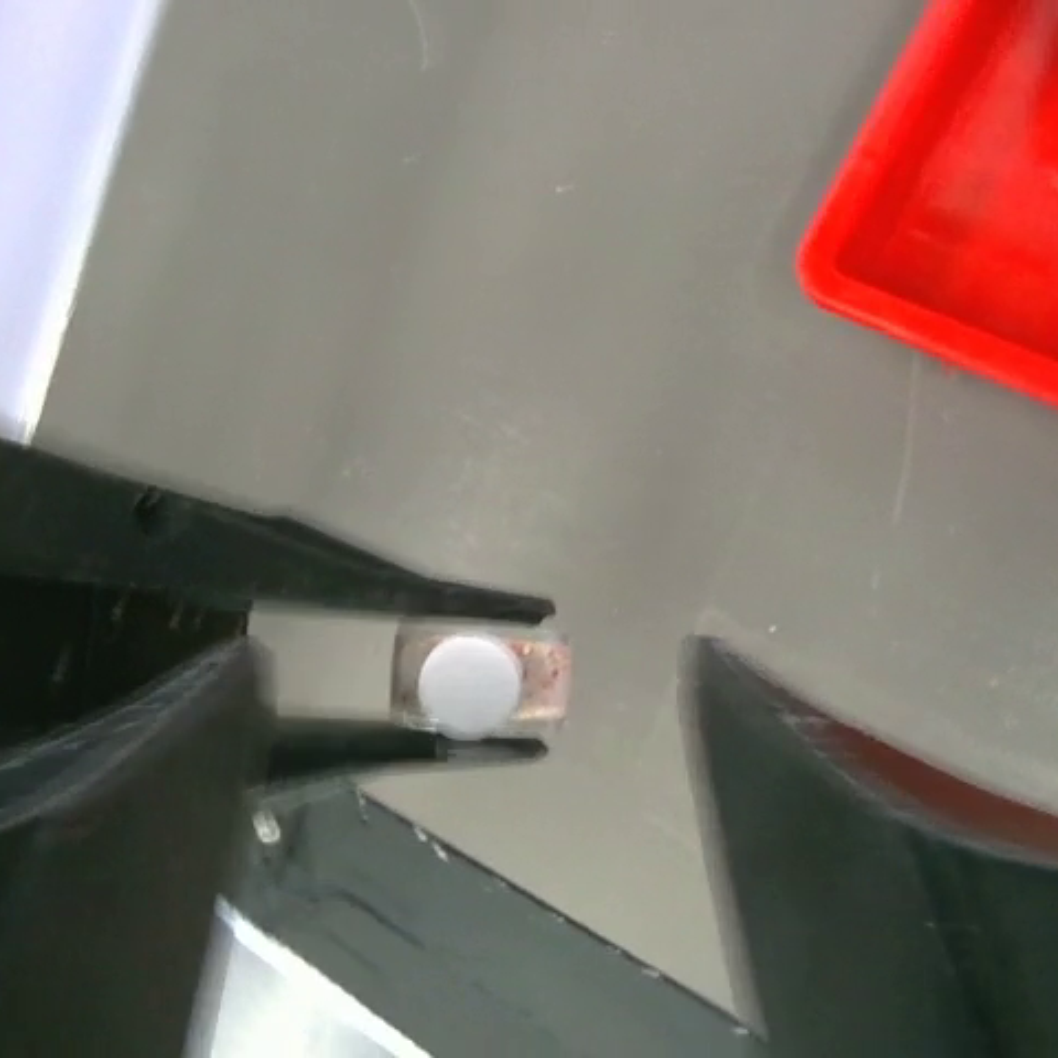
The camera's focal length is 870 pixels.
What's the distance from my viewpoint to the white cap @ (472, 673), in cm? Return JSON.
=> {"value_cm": 15.7}
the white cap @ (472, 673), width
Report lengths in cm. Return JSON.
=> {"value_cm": 1.9}
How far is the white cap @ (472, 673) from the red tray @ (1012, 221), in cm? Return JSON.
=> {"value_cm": 38.5}
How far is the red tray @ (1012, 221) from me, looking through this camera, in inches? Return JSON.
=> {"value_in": 15.7}
